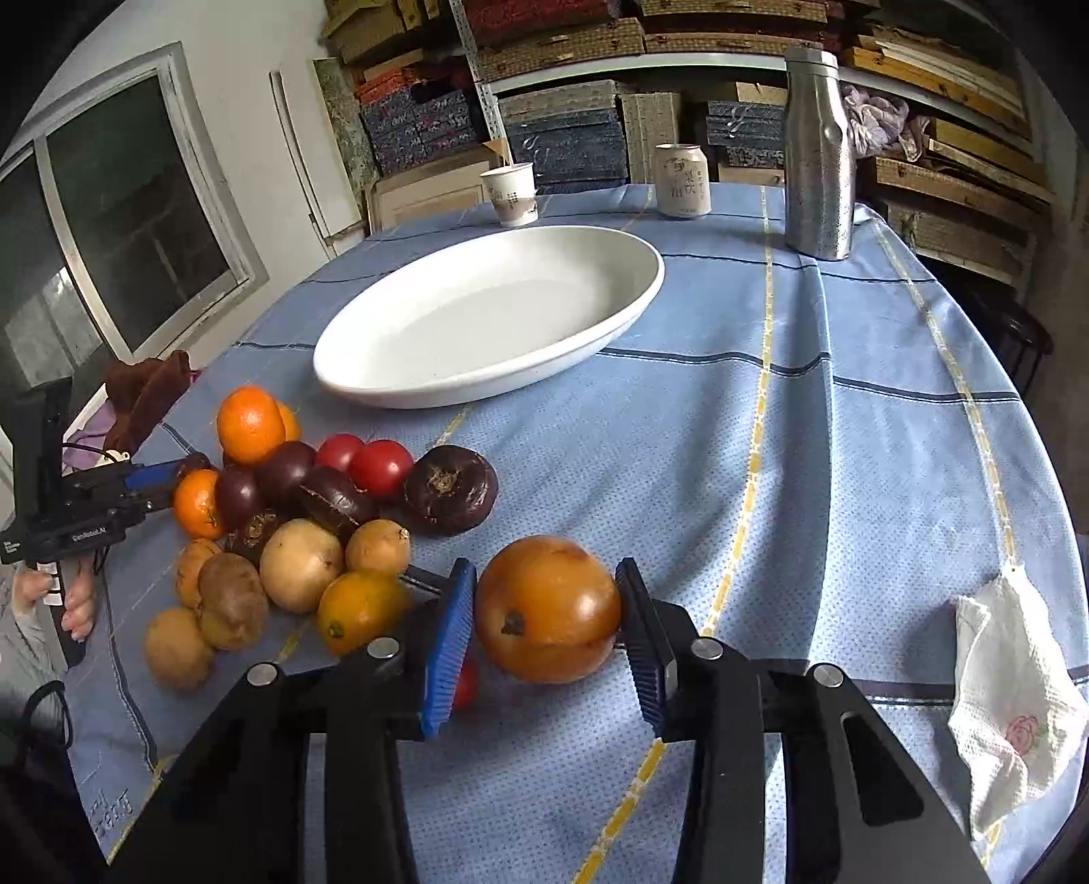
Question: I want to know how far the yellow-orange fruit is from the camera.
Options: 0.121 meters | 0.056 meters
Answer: 0.121 meters

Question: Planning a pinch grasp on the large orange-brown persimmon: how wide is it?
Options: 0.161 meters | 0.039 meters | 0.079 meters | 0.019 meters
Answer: 0.039 meters

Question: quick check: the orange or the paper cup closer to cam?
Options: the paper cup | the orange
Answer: the orange

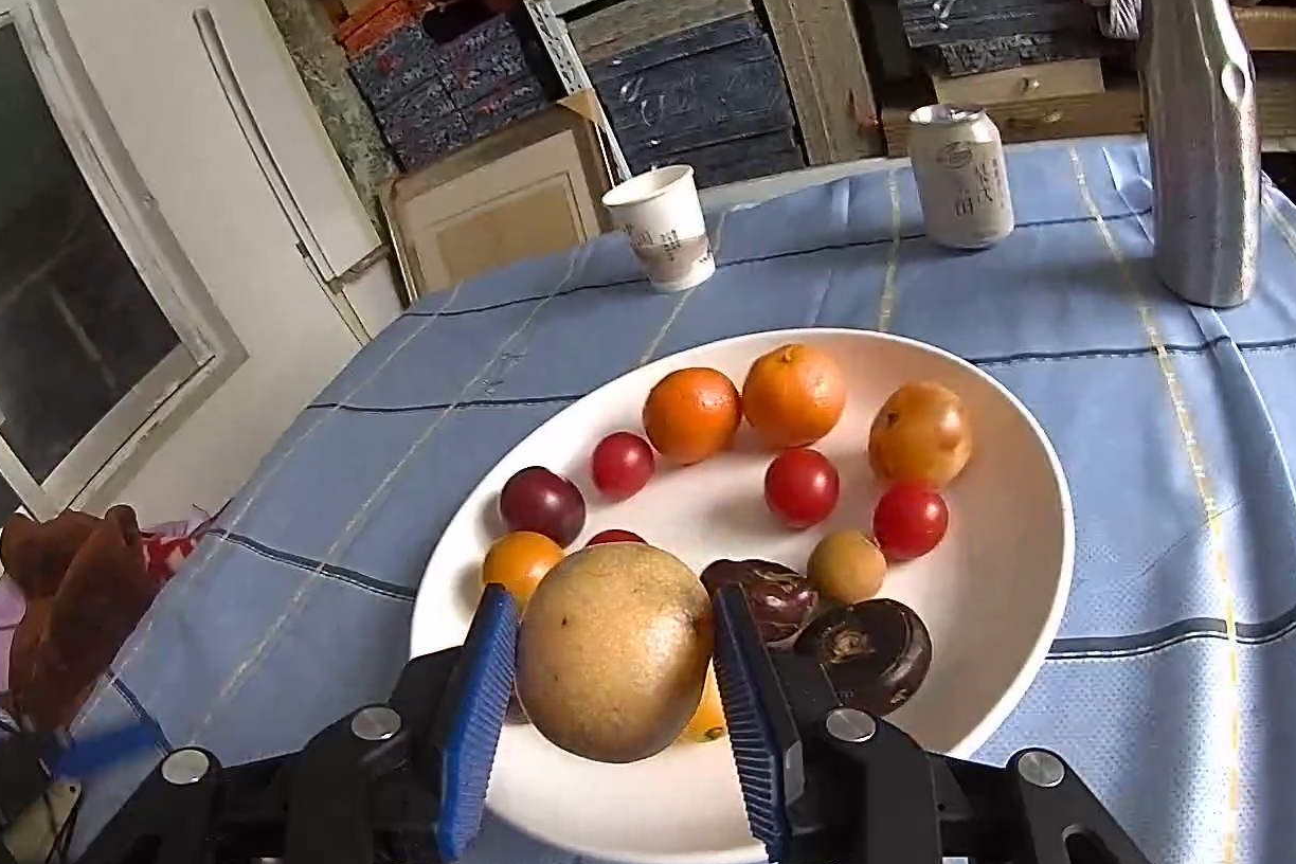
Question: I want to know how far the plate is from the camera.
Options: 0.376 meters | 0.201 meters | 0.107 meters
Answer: 0.201 meters

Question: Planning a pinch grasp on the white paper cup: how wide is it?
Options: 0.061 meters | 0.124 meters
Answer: 0.061 meters

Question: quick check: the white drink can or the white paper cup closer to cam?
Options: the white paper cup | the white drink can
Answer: the white drink can

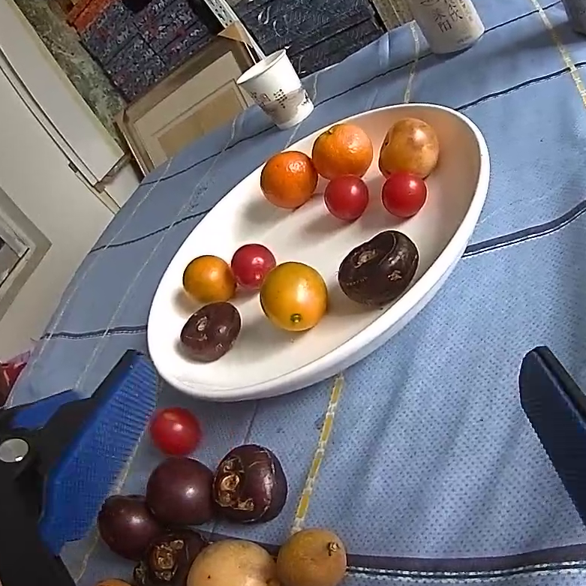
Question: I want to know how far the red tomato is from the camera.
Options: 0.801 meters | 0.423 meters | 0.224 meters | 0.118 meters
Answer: 0.224 meters

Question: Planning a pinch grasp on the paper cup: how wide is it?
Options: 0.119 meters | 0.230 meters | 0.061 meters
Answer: 0.061 meters

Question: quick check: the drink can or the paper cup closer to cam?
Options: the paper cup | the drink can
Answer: the drink can

